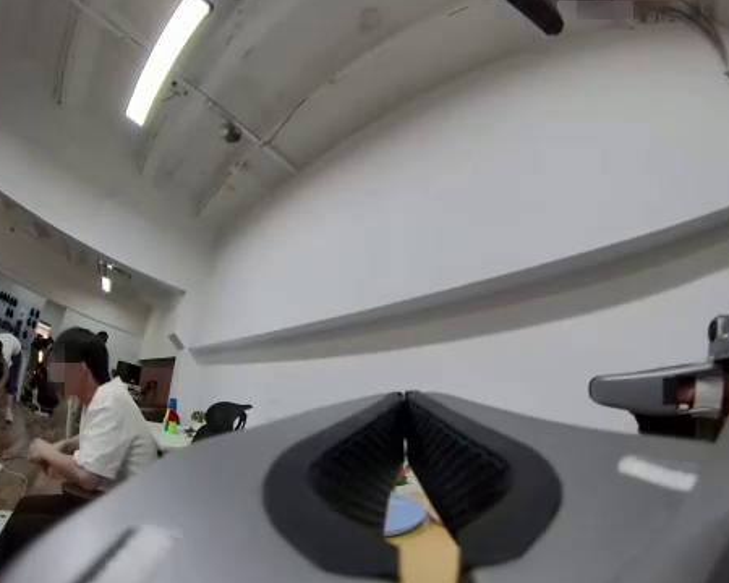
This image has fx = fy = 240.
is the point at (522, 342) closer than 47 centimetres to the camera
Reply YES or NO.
NO.

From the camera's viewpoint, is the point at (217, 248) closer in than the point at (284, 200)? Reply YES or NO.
NO.

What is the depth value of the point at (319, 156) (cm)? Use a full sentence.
From where the picture was taken, the point at (319, 156) is about 204 centimetres away.

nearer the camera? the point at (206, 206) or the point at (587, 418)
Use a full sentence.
Between the point at (206, 206) and the point at (587, 418), the lens is nearest to the point at (587, 418).

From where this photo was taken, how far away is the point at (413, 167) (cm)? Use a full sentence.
The camera is separated from the point at (413, 167) by 118 centimetres.

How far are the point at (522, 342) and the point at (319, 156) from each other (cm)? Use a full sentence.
Measured point to point, the point at (522, 342) and the point at (319, 156) are 217 centimetres apart.

